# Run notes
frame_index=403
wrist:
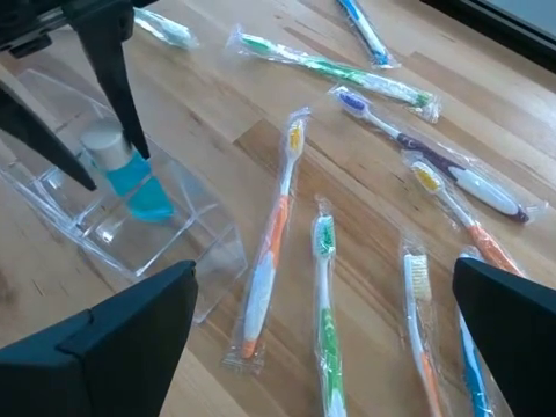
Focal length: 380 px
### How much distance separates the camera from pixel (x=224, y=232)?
About 28.4 centimetres from the camera.

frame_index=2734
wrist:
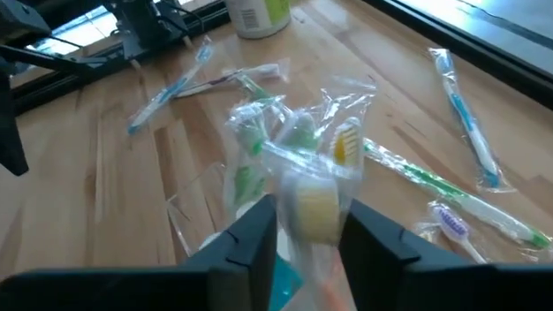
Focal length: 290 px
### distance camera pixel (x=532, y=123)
Somewhere near 27.8 centimetres.

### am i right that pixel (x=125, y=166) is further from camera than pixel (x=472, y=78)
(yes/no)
yes

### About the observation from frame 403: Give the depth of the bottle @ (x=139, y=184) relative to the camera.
About 24.6 centimetres.

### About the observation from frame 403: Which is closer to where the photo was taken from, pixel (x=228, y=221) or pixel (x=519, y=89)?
Pixel (x=228, y=221).

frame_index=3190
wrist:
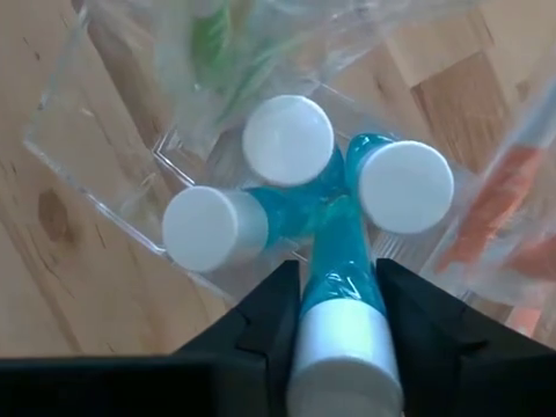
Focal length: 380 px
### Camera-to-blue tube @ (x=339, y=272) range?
That's 8.9 centimetres.

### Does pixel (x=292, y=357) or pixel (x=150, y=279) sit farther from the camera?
Farther: pixel (x=150, y=279)

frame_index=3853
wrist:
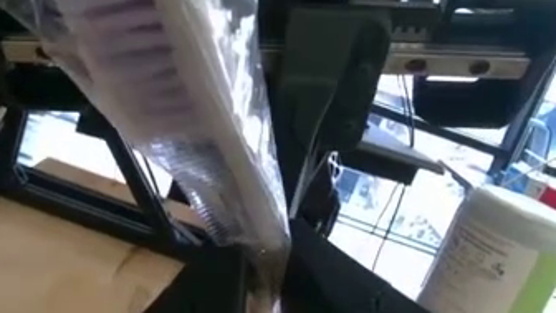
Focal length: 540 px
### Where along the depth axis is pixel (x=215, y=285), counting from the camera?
Pixel (x=215, y=285) sits about 7.5 centimetres away.

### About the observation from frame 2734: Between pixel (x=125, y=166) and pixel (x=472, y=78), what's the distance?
Around 45.0 centimetres, point to point.

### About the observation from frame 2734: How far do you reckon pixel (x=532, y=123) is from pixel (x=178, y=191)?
I'd say 38.5 centimetres.

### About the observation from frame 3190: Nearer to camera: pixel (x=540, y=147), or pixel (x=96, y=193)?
Pixel (x=540, y=147), it seems.

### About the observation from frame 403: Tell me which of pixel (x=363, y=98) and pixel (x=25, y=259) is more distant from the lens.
Pixel (x=363, y=98), by depth.

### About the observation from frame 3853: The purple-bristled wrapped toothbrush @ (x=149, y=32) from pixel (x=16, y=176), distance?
Estimated: 62.5 centimetres.

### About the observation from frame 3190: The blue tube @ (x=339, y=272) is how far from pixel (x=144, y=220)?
Around 14.5 centimetres, point to point.

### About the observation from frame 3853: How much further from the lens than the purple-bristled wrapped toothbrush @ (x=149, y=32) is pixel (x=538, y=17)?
Pixel (x=538, y=17) sits 9.8 centimetres further back.

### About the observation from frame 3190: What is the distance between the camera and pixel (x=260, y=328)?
It's roughly 6.6 centimetres from the lens.

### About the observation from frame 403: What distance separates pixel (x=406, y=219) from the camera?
Depth: 28.4 centimetres.

